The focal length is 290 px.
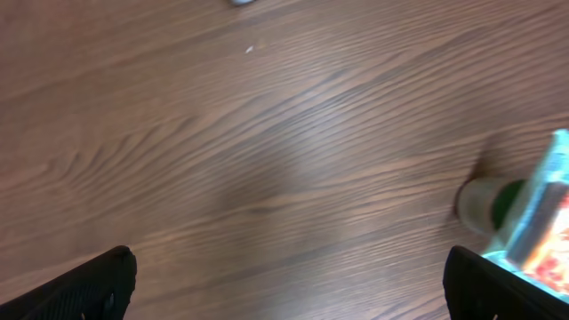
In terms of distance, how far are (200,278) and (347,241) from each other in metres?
0.179

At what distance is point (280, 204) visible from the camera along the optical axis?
34.1 cm

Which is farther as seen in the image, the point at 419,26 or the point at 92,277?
the point at 419,26

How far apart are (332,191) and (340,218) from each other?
3.3 cm

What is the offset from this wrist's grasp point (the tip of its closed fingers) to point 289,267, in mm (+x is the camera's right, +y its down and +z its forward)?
(5, 92, 245)

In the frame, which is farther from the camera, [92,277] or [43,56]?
[43,56]

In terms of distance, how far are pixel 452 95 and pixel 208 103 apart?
28.8 cm

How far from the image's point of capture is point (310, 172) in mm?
340

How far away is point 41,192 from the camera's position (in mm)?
344

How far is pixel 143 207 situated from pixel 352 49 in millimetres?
311

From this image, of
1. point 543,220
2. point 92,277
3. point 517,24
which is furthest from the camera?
point 517,24

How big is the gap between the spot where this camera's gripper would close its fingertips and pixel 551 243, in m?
0.233

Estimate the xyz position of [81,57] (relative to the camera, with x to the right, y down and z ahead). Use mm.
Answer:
(-246, -125, 344)

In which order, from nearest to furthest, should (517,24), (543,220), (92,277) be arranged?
(92,277) < (543,220) < (517,24)

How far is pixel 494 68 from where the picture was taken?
1.108 feet

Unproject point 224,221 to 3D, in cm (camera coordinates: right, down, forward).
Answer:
(-7.2, 7.2, 34.1)

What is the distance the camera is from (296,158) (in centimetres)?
34.0

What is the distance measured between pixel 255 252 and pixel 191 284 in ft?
0.281

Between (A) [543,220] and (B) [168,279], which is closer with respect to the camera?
(A) [543,220]

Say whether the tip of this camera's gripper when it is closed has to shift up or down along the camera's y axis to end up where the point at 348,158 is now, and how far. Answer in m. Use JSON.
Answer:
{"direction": "up", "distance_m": 0.037}

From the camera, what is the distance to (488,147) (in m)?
0.338

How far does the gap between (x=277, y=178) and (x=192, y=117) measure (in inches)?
4.88

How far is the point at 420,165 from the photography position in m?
0.339

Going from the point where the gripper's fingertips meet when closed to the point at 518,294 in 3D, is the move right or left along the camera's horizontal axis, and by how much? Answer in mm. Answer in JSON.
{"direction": "right", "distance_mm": 53}

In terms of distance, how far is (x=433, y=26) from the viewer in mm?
339

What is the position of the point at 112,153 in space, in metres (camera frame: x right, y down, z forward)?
(-0.207, -0.009, 0.343)

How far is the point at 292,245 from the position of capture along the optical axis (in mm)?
341
